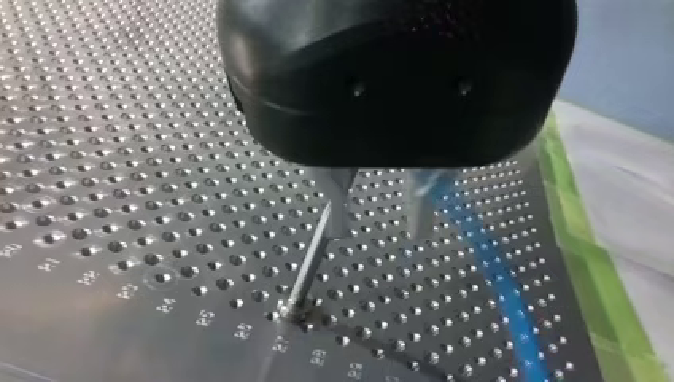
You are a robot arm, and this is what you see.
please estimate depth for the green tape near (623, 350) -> 0.325 m
